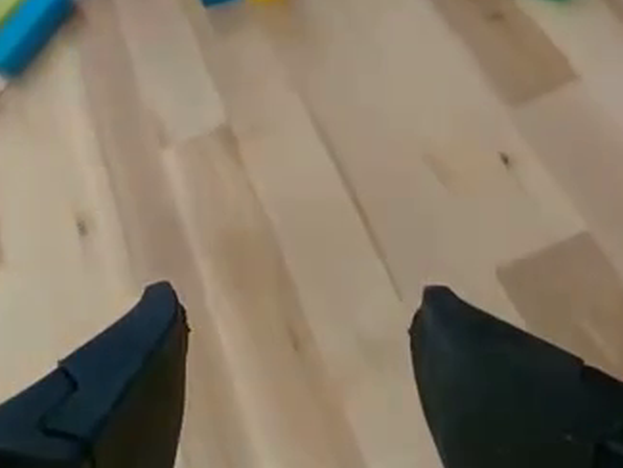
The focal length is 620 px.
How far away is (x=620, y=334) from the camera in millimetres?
276

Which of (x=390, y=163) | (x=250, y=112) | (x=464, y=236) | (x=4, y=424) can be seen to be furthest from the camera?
(x=250, y=112)

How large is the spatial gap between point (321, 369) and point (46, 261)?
171mm

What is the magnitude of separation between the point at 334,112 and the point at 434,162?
0.06 meters

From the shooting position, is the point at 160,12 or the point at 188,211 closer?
the point at 188,211

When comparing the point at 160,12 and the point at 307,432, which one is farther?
the point at 160,12

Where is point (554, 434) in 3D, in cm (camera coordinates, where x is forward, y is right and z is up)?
(6.9, 2.5, -2.1)

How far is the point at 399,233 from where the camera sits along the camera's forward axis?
313mm

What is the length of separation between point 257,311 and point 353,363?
0.176 feet

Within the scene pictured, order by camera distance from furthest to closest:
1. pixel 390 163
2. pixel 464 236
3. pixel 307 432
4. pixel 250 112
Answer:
1. pixel 250 112
2. pixel 390 163
3. pixel 464 236
4. pixel 307 432

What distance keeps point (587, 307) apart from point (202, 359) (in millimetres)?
175

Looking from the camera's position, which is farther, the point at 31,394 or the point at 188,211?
the point at 188,211

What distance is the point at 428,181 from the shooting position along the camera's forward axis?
1.055ft

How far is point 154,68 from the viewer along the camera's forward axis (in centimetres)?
39.1

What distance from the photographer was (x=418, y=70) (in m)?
0.35

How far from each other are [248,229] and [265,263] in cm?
2.3

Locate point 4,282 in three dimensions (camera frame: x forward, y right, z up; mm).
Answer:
(342, -178, -29)

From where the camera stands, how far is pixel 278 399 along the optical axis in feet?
0.95

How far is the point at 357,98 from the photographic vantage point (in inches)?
13.80

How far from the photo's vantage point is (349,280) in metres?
0.31

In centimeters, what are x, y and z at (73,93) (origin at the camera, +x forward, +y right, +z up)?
(39.6, -15.9, 9.4)

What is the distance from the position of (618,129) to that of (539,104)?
3.8 centimetres

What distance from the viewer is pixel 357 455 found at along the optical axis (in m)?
0.27
